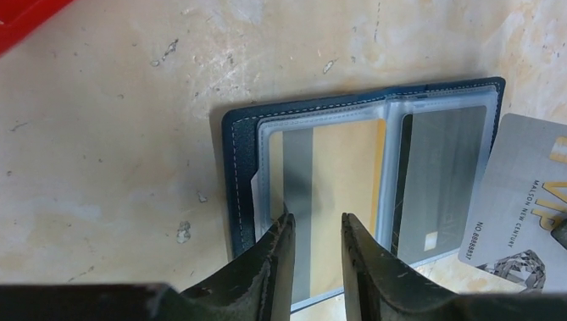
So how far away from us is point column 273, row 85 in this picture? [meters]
Estimated at 0.141 m.
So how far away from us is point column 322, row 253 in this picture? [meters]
Estimated at 0.172 m.
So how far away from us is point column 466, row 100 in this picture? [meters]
Estimated at 0.178 m.
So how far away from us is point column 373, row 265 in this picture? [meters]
Estimated at 0.096 m.
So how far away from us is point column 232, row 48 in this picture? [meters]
Estimated at 0.129 m.
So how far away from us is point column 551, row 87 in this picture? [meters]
Estimated at 0.237 m.
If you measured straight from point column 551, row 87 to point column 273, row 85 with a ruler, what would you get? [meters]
It comes to 0.213 m.
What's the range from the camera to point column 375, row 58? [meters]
It's 0.159 m away.
